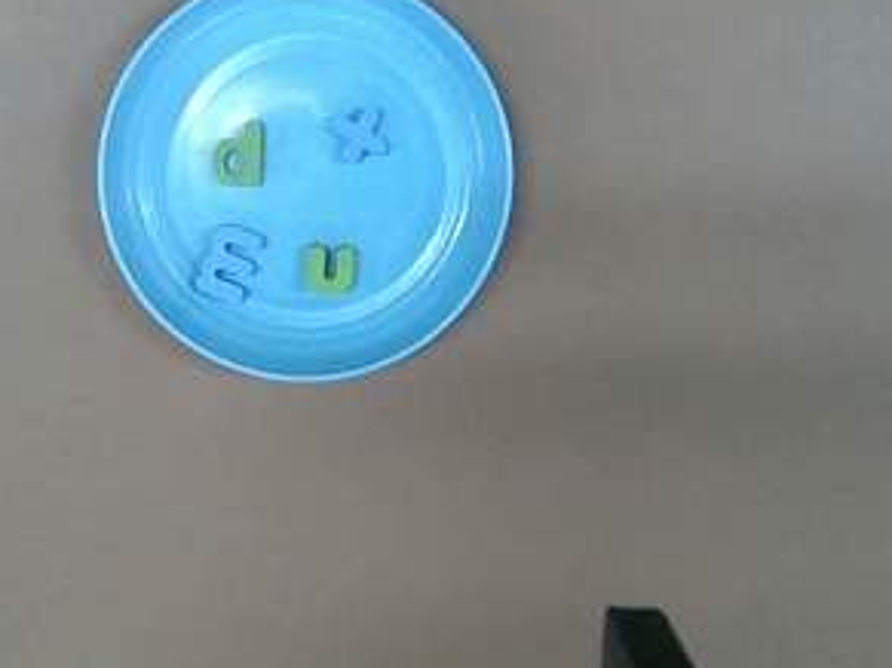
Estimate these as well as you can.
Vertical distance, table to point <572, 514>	0 mm
